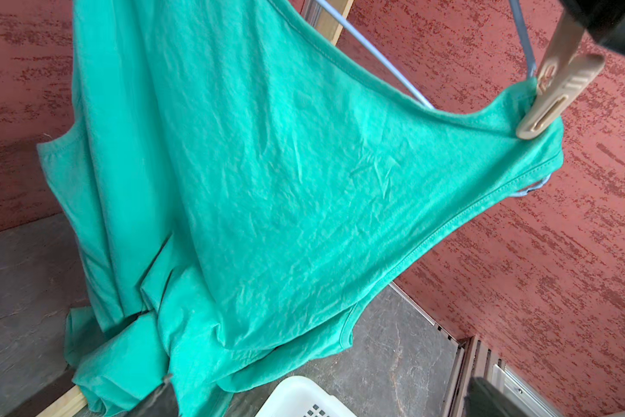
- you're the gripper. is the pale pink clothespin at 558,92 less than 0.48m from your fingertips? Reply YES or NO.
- YES
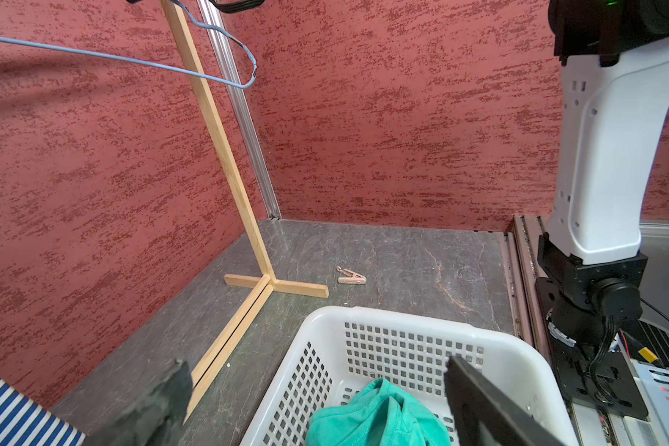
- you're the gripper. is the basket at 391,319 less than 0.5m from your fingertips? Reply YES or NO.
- YES
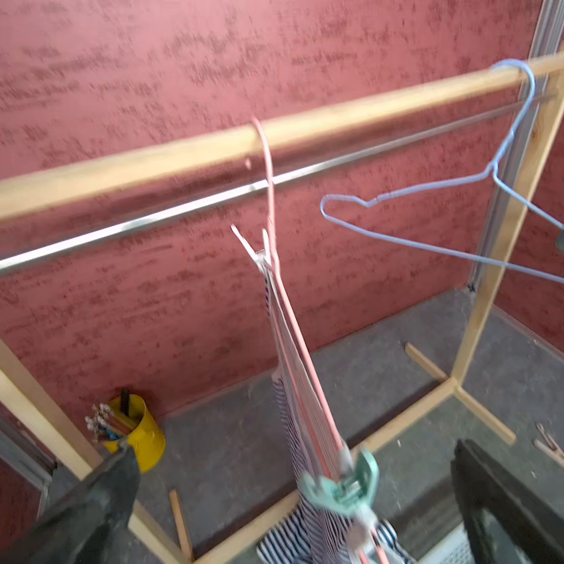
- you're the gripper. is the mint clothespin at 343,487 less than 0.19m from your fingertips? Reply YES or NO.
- YES
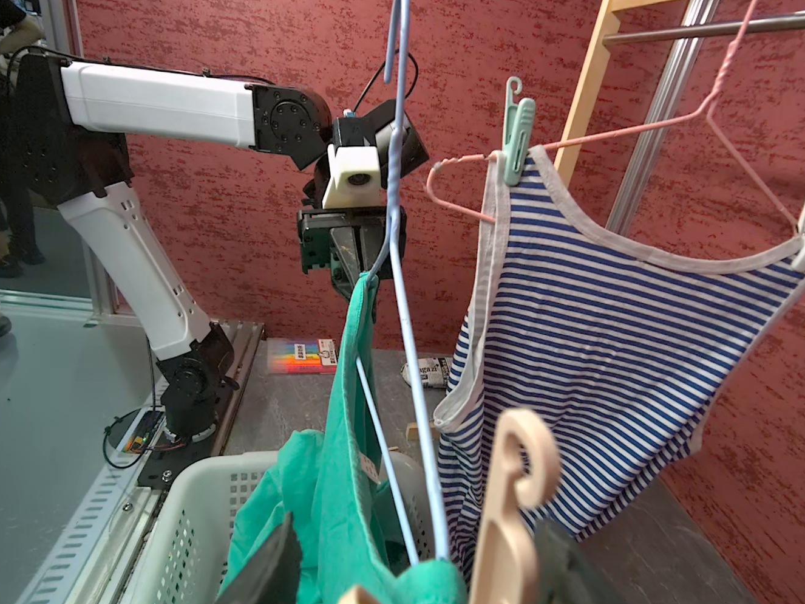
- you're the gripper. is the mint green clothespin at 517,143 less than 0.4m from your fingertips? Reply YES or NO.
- YES
